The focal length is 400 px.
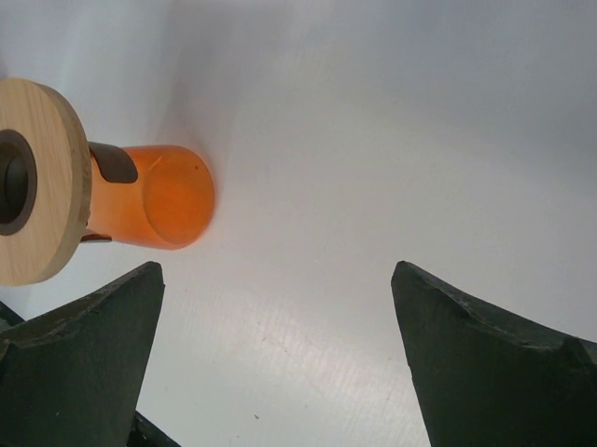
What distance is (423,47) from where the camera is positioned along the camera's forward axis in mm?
258

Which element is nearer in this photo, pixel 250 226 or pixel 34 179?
pixel 34 179

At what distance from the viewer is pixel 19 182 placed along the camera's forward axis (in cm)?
23.1

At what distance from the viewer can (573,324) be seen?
0.740 ft

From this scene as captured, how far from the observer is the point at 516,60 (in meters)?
0.236

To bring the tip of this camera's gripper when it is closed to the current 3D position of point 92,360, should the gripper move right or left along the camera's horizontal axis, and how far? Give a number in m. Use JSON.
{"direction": "left", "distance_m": 0.040}

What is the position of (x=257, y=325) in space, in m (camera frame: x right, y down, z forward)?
(-0.032, 0.080, 0.314)

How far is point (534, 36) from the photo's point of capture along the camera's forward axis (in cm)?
23.2

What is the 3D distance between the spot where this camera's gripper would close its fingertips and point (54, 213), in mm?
131

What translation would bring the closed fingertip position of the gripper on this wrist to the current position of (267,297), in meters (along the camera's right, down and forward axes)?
(-0.017, 0.040, 0.160)

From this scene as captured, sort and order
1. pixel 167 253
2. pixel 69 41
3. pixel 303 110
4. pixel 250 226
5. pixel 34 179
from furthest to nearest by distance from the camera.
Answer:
pixel 69 41, pixel 167 253, pixel 250 226, pixel 303 110, pixel 34 179

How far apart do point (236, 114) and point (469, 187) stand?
0.182 metres

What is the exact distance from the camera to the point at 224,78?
0.325 meters

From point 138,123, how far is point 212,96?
8.7cm

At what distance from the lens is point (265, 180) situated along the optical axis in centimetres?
30.9

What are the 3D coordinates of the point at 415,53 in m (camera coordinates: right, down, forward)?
(0.075, -0.109, 0.260)

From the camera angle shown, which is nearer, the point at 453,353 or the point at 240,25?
the point at 453,353

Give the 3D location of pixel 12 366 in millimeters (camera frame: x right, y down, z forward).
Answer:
(-46, 23, 63)

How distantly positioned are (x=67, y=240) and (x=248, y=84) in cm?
18.2

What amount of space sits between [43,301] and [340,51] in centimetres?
40.6

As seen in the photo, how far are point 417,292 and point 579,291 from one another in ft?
0.511

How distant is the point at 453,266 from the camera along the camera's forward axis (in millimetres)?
252

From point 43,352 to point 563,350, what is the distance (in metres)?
0.093

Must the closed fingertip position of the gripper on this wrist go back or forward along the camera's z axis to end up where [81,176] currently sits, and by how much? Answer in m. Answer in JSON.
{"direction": "forward", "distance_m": 0.049}

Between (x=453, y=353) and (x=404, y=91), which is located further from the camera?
(x=404, y=91)

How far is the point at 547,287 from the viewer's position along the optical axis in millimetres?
231

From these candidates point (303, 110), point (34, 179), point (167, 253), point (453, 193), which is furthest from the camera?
point (167, 253)
